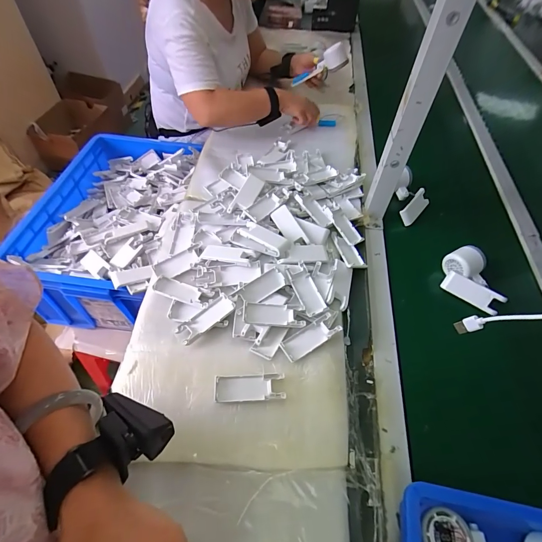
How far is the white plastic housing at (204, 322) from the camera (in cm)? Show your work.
Opposite edges: (182, 341), (234, 303)
Real size: about 11.0 cm
Apparent size = sqrt((234 - 182)^2 + (341 - 303)^2) = 64 px
Focal length: about 320 px
Depth = focal length * real size / apparent size = 320 * 11.0 / 64 = 55.0 cm
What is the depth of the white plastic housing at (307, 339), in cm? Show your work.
Opposite edges: (282, 350), (337, 314)
Real size: about 11.1 cm
Apparent size = sqrt((337 - 282)^2 + (350 - 314)^2) = 66 px
Depth = focal length * real size / apparent size = 320 * 11.1 / 66 = 53.8 cm
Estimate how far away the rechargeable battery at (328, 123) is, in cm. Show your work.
Opposite edges: (317, 123), (336, 123)
Real size: about 5.4 cm
Apparent size = 336 - 317 = 19 px
Depth = focal length * real size / apparent size = 320 * 5.4 / 19 = 90.9 cm
